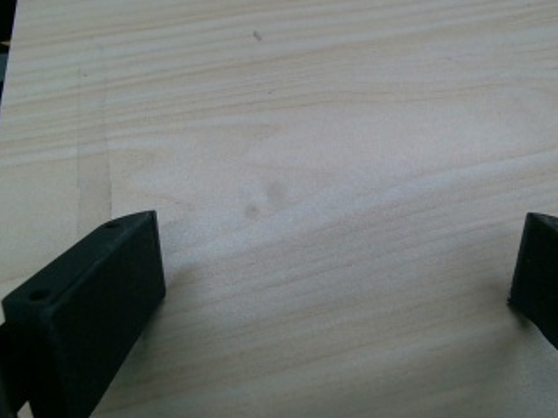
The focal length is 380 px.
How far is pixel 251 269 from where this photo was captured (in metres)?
0.101

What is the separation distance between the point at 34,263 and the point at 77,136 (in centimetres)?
4.3

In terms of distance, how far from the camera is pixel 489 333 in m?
0.089

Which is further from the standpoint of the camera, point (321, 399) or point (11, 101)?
point (11, 101)

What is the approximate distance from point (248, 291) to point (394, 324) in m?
0.038

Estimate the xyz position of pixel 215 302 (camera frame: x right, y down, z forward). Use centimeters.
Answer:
(-1.6, 2.4, 9.8)

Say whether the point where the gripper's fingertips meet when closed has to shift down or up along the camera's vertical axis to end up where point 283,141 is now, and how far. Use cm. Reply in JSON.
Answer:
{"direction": "up", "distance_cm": 2.9}

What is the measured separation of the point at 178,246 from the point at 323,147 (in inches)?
2.05

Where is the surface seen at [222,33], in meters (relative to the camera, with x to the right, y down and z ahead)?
(-0.021, -0.066, 0.144)

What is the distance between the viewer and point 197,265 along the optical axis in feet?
0.336

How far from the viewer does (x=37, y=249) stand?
108 millimetres

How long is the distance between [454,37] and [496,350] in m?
0.111

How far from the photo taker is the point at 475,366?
0.086 m

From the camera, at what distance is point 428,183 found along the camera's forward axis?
110 millimetres

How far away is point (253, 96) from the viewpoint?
129 mm

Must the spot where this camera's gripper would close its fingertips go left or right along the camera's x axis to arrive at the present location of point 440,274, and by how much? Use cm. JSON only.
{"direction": "right", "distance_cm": 2.5}

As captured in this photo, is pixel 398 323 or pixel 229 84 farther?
pixel 229 84

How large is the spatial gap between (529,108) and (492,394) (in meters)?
0.091

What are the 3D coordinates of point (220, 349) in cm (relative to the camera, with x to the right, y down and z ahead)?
(-1.4, 3.4, 9.2)

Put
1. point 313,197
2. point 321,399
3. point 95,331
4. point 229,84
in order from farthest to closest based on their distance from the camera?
point 229,84
point 313,197
point 321,399
point 95,331

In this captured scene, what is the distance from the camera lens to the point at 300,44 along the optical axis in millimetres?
139

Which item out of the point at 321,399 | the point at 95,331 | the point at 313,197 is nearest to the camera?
the point at 95,331

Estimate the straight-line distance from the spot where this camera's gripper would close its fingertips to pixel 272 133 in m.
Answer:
0.038

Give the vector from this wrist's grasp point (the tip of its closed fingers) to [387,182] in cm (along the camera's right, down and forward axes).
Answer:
(1.5, -1.6, -0.2)

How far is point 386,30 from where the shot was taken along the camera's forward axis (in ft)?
0.462

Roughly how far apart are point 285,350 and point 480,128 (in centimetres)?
9.2

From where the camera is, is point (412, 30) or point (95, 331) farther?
point (412, 30)
